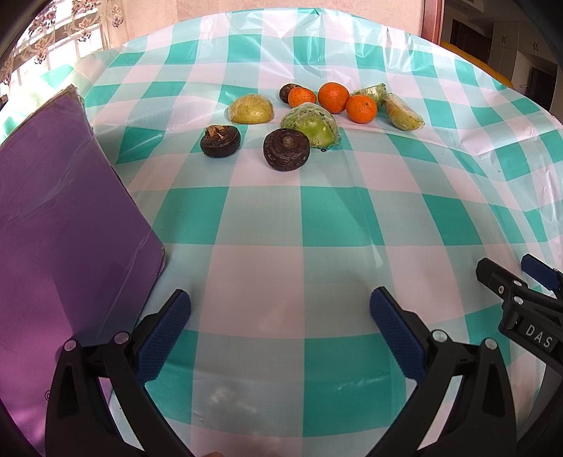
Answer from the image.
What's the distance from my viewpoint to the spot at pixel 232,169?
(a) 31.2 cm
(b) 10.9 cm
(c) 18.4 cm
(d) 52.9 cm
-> (c)
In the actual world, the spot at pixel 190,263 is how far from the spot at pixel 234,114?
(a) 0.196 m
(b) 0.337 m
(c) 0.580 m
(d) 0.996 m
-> (a)
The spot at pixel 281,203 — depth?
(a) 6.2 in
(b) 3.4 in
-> (a)
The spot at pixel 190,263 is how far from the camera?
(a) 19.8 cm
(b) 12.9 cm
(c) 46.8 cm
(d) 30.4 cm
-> (b)
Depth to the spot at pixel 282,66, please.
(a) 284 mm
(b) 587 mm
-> (a)
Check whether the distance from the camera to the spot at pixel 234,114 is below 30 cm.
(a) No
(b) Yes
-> (b)
